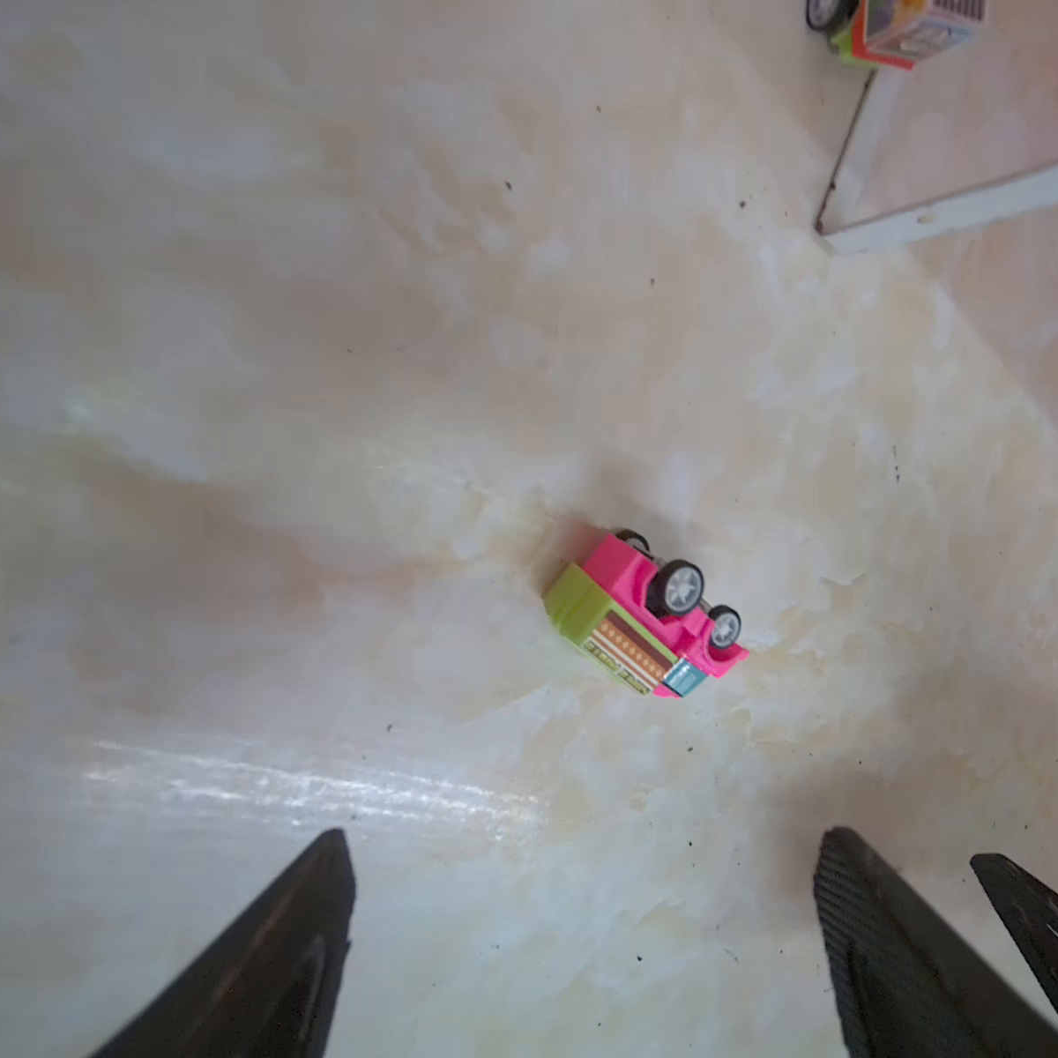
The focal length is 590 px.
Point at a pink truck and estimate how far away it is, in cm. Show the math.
Location: (644, 618)
Edge pixels: (574, 558), (724, 674)
Span in the image = sqrt((724 - 574)^2 + (674 - 558)^2) = 190 px
True span ≈ 5.2 cm
Distance from the camera = focal length * true span / span in the image = 590 * 5.2 / 190 = 16.1 cm
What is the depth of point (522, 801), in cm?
17.2
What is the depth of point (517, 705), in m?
0.165
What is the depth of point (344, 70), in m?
0.119
